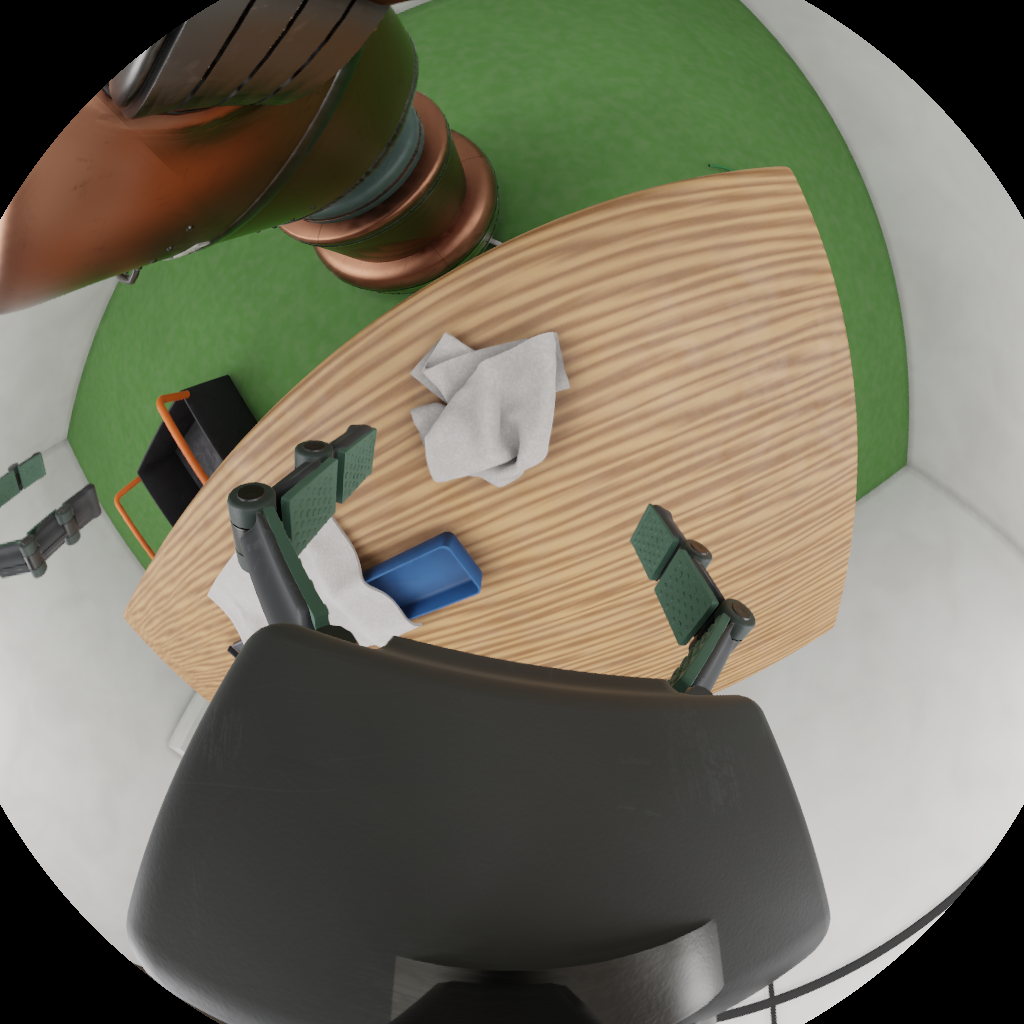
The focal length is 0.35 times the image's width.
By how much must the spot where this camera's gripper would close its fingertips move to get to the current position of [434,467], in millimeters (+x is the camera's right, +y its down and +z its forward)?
(-76, -31, 169)

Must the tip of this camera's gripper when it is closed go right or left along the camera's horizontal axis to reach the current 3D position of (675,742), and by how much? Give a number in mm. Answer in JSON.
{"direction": "right", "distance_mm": 24}

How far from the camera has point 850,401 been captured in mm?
313

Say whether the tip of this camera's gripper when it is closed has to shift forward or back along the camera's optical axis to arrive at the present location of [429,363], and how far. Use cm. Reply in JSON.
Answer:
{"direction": "forward", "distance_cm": 13.9}

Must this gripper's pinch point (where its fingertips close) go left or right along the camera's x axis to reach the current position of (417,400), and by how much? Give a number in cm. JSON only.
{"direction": "left", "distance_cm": 9.6}

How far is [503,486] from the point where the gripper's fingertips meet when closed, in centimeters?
21.7

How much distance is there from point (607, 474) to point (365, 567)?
0.33 m

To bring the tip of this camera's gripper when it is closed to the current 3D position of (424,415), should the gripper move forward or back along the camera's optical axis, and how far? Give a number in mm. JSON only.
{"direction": "forward", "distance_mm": 155}

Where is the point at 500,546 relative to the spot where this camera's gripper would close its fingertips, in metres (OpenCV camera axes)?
(-0.014, 0.054, 0.256)

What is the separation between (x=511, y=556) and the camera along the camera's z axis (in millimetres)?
433

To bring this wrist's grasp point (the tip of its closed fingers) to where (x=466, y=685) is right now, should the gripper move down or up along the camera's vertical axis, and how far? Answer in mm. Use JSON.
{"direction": "down", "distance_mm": 35}

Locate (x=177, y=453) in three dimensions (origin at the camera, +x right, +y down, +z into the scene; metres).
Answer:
(-1.531, -0.268, 1.099)

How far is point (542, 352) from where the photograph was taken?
0.914 ft

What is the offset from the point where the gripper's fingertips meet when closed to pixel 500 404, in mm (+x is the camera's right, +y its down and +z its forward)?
(-10, -84, 138)

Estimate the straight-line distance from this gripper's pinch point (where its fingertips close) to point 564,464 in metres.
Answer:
0.21

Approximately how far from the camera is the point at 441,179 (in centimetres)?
43.0

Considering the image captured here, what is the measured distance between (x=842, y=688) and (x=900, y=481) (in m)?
1.25

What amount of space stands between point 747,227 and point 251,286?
137.9 cm

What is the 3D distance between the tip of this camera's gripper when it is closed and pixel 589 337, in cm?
22.0

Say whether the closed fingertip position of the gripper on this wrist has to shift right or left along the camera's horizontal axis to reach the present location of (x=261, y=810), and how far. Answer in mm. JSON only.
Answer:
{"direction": "left", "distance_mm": 25}
